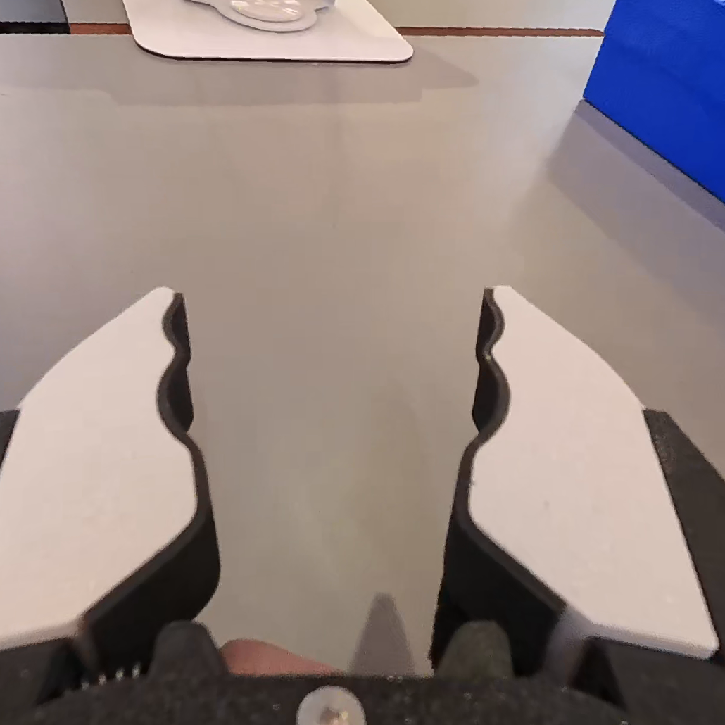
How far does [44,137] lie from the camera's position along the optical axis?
0.303m

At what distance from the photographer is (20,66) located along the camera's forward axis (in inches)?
13.56

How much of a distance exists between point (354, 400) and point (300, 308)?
55 mm

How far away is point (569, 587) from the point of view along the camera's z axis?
0.219 ft

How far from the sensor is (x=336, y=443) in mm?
217

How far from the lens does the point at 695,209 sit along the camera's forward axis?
39.1 centimetres

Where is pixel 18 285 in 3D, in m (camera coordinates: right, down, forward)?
(-0.147, -0.033, 0.233)

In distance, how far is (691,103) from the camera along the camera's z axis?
39.7 centimetres

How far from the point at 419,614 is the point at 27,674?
0.145 metres

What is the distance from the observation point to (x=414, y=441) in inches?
8.86

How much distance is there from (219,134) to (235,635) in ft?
0.928

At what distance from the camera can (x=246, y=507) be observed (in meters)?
0.193

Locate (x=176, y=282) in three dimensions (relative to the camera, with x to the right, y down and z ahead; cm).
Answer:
(-8.6, -3.6, 25.2)

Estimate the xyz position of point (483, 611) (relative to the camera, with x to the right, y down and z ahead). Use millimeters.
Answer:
(15, 32, 76)

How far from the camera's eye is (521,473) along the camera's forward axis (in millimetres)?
80

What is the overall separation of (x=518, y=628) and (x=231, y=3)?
51.3 cm
